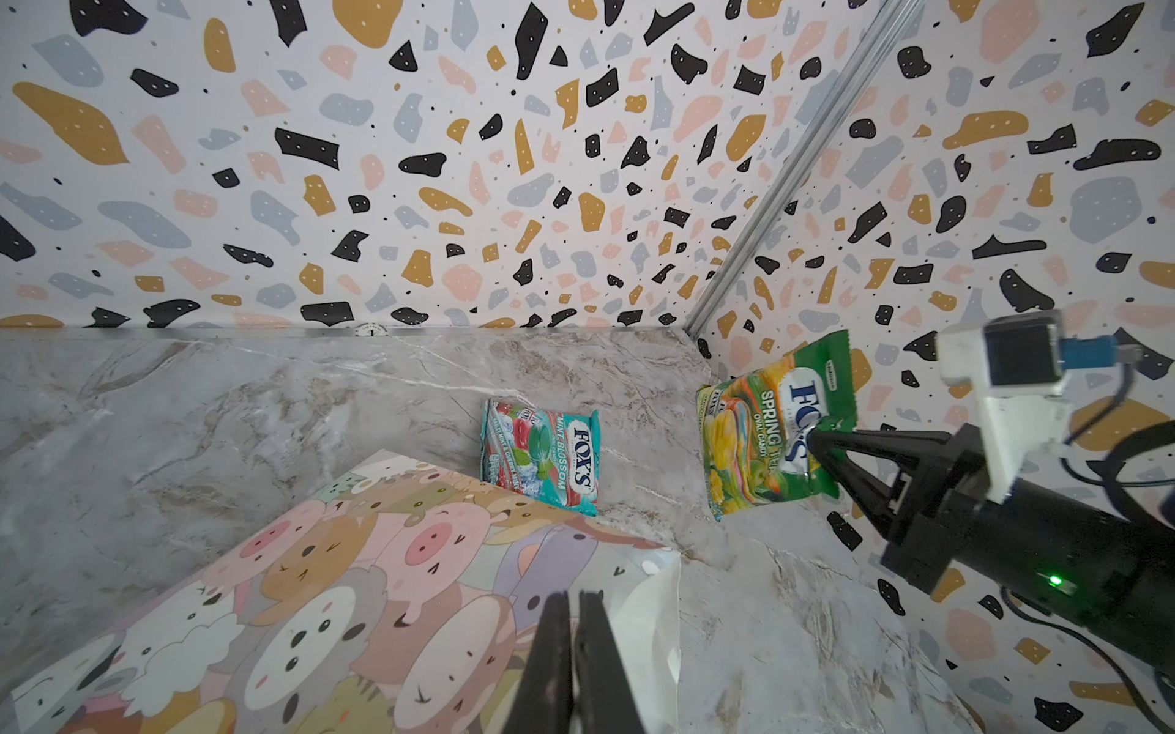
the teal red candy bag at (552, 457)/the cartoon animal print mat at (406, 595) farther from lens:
the teal red candy bag
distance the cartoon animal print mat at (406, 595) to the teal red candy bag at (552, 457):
293mm
